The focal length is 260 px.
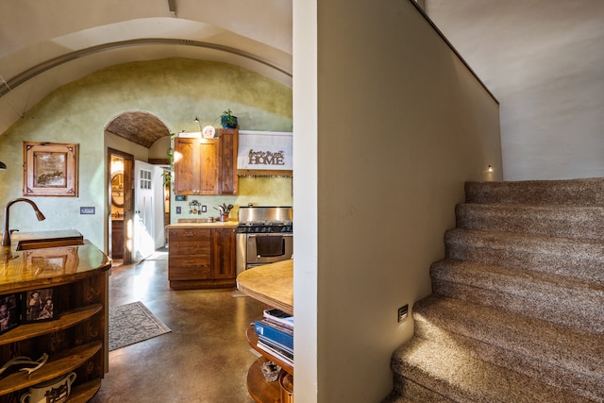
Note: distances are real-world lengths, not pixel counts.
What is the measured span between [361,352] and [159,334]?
7.89ft

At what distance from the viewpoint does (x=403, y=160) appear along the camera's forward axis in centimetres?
152

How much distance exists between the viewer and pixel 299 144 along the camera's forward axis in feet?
3.46

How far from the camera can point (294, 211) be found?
41.9 inches

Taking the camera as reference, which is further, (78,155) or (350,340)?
(78,155)

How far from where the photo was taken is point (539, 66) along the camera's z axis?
3.47 m

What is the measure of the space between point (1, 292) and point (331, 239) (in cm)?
172

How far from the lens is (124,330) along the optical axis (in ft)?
9.06

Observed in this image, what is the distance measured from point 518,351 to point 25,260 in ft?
10.1

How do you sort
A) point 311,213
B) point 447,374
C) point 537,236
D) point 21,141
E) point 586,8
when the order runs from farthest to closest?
point 21,141 → point 586,8 → point 537,236 → point 447,374 → point 311,213

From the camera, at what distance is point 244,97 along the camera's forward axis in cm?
491

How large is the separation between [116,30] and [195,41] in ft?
3.64

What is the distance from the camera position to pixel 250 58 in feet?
14.9

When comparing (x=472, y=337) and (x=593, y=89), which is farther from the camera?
(x=593, y=89)

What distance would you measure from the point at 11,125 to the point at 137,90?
6.71 ft

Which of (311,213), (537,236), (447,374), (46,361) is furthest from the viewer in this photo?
(537,236)

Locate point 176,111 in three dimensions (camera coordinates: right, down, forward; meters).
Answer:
(-2.27, -1.63, 4.70)

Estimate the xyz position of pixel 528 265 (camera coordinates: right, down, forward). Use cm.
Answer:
(150, 42, 171)

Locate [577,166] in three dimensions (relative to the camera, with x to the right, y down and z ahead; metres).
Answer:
(3.49, -0.44, 3.28)

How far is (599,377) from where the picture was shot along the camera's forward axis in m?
1.08

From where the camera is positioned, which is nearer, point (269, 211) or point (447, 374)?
point (447, 374)

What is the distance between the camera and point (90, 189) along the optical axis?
4.56 meters

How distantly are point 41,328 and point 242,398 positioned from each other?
129 centimetres
